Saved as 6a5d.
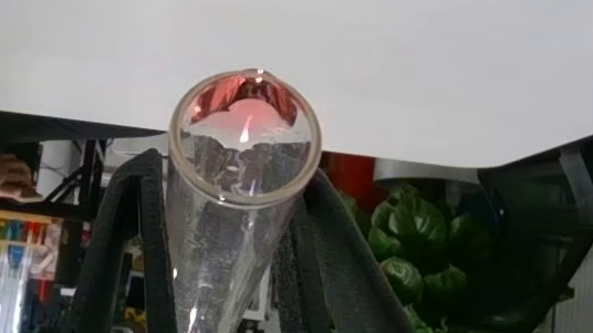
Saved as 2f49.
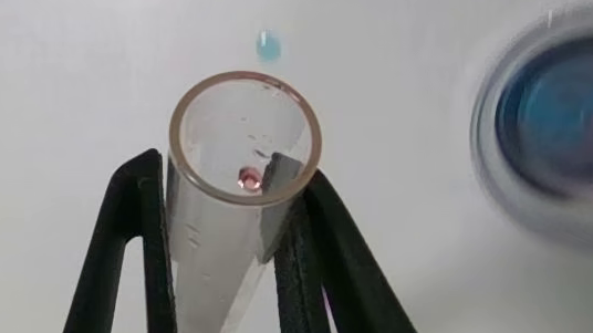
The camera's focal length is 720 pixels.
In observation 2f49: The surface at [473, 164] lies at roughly 33 centimeters from the camera.
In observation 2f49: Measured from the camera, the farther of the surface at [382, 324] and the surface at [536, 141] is the surface at [536, 141].
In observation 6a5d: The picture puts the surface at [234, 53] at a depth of 35 centimeters.
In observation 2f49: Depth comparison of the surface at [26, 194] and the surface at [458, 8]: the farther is the surface at [26, 194].
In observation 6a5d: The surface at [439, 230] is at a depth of 234 centimeters.
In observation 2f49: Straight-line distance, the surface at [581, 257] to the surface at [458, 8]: 12 centimeters.
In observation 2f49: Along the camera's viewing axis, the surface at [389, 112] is 33 centimeters out.
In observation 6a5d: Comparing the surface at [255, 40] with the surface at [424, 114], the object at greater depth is the surface at [424, 114].
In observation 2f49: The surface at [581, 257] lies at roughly 33 centimeters from the camera.
